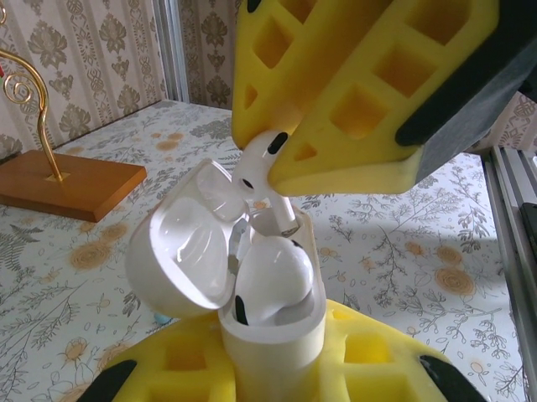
Input: the lid broader than 1.7 in
True or false?
Output: False
Input: Not the length, the width: how wide is the earbud at (274, 278)? I need it in inches.
Output: Roughly 0.6 in
Input: Say the depth of the lid. I need it in inches.
Output: Roughly 2.3 in
